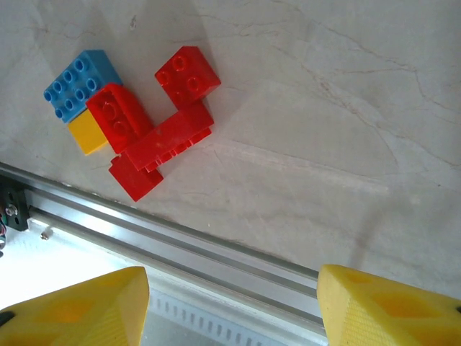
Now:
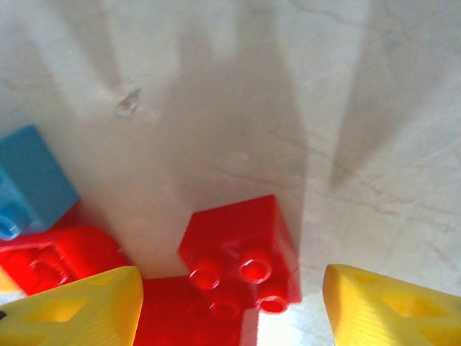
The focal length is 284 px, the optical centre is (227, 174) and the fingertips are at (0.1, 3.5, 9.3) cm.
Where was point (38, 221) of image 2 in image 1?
[103, 82]
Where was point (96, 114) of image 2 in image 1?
[123, 34]
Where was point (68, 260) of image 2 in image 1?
[118, 102]
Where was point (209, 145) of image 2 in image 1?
[164, 31]
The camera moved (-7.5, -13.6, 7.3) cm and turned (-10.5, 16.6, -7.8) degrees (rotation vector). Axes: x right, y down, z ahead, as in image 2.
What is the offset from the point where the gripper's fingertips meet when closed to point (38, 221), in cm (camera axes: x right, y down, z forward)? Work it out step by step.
Match in image 1: (103, 82)
Lens distortion: small
With the camera's turn undone = (103, 82) rotated by (10.5, -16.6, 7.8) degrees = (-9, -35)
Shift in y = -35 - 221 = -256 px
Pixels from centre = -35 - 174 = -209 px
Depth = (focal length · move down - pixels from centre · move ahead) / shift = (284 · (-13.6) - (-209) · 7.3) / (-256) = (-3862.4 - (-1525.7)) / (-256) = -2336.7 / (-256) = 9.1 cm
Right of the camera = (x - centre x) · depth / focal length = (38 - 227) · 9.1 / 284 = -6.1 cm
Down from the camera = (y - centre y) · depth / focal length = (221 - 174) · 9.1 / 284 = 1.5 cm
Offset = (right, down, depth) - fingertips = (-6.1, 1.5, 9.1) - (0.1, 3.5, 9.3) = (-6.2, -2.0, -0.2) cm
Between the fingers? no
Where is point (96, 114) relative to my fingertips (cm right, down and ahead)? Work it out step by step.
Match in image 1: (123, 34)
Lens distortion: small
With the camera's turn undone = (123, 34) rotated by (10.5, -16.6, 7.8) degrees = (24, -96)
Shift in y = -96 - 114 = -210 px
Pixels from centre = -96 - 174 = -270 px
Depth = (focal length · move down - pixels from centre · move ahead) / shift = (284 · (-13.6) - (-270) · 7.3) / (-210) = (-3862.4 - (-1971)) / (-210) = -1891.4 / (-210) = 9.0 cm
Right of the camera = (x - centre x) · depth / focal length = (96 - 227) · 9.0 / 284 = -4.2 cm
Down from the camera = (y - centre y) · depth / focal length = (114 - 174) · 9.0 / 284 = -1.9 cm
Offset = (right, down, depth) - fingertips = (-4.2, -1.9, 9.0) - (0.1, 3.5, 9.3) = (-4.3, -5.4, -0.3) cm
Between the fingers? no
